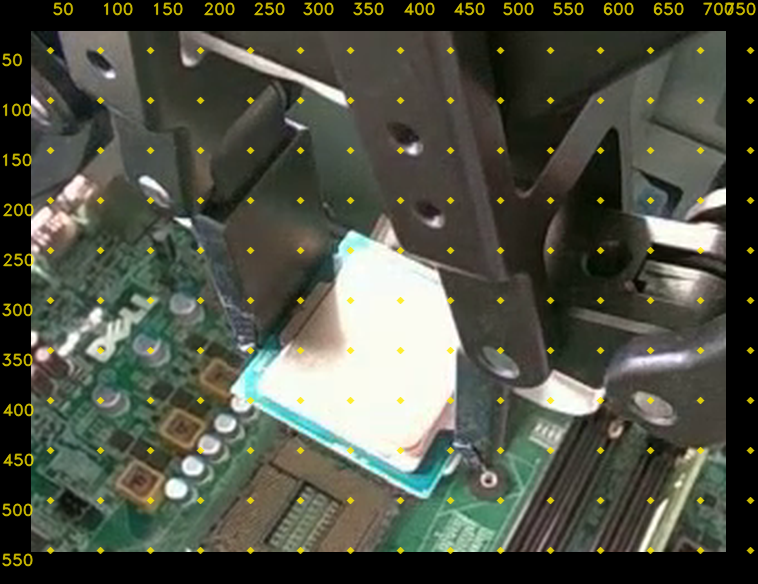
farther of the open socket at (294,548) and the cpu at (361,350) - The open socket
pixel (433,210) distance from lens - 89 millimeters
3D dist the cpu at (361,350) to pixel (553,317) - 51 millimeters
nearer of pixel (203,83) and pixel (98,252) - Pixel (203,83)
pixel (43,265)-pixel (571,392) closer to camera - Pixel (571,392)
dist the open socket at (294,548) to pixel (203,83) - 162 millimeters
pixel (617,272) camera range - 106 millimeters
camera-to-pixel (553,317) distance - 105 millimeters
